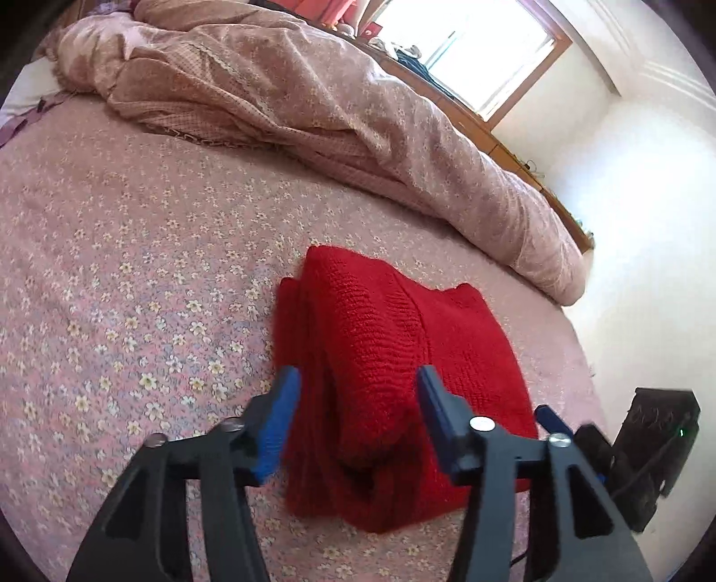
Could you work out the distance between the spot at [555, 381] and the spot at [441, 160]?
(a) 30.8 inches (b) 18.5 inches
(b)
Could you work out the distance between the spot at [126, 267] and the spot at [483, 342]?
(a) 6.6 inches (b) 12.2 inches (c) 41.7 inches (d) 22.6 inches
(b)
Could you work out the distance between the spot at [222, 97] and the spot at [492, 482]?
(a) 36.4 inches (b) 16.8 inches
(b)
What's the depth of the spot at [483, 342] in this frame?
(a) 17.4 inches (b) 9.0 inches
(b)
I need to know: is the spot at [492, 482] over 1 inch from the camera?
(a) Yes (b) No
(a)
